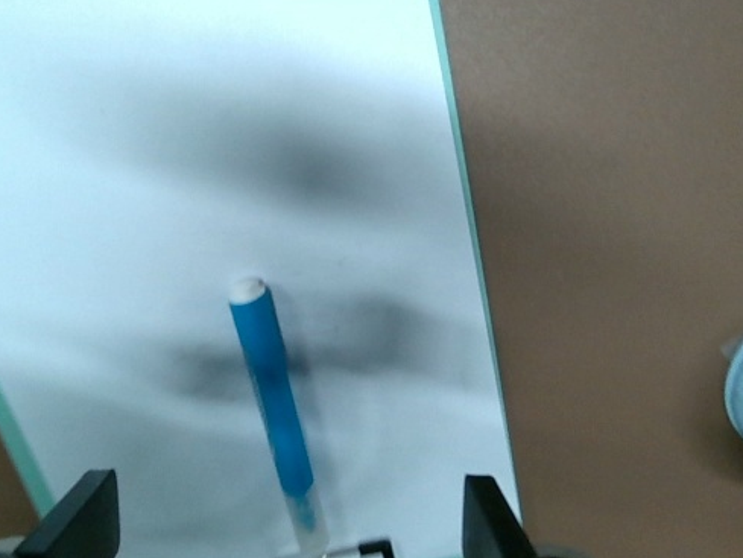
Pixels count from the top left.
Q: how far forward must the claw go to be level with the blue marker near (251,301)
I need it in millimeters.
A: 71 mm forward.
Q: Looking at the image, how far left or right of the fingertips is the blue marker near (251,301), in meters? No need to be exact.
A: My estimate is 0.02 m left.
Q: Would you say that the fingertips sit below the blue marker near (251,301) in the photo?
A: Yes.
